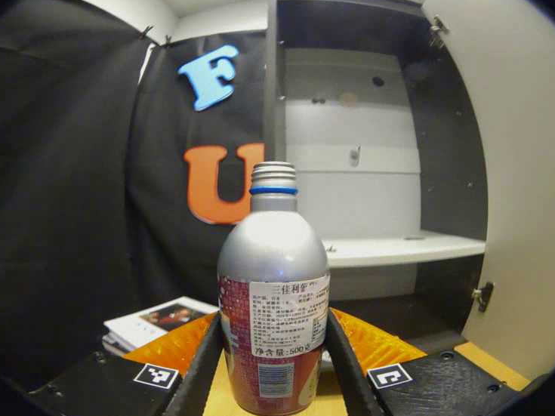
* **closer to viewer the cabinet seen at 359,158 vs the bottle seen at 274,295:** The bottle
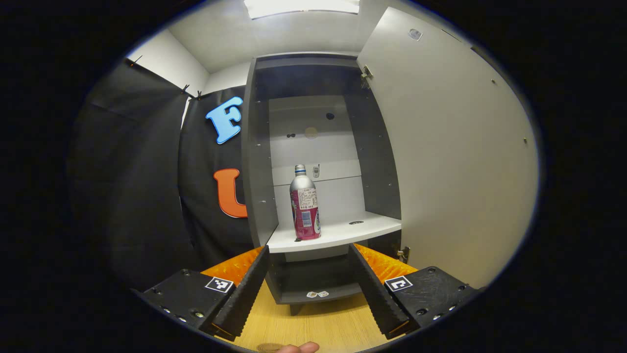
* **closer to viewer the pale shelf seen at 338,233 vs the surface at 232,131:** The pale shelf seen at 338,233
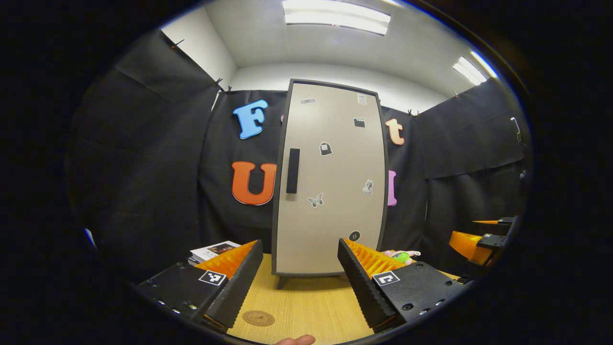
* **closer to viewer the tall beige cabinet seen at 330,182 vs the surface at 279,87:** The tall beige cabinet seen at 330,182
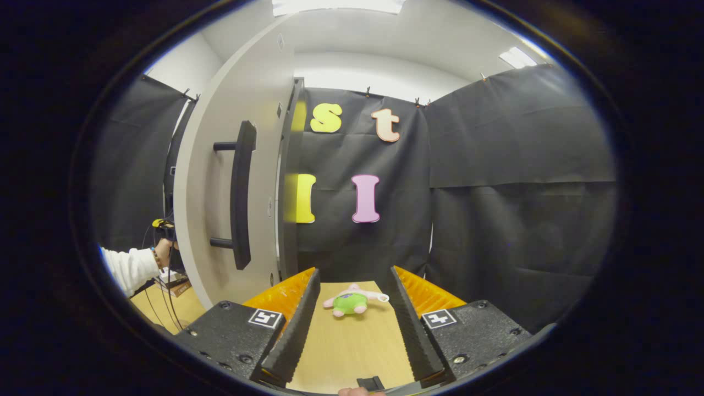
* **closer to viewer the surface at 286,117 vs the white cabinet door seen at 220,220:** The white cabinet door seen at 220,220
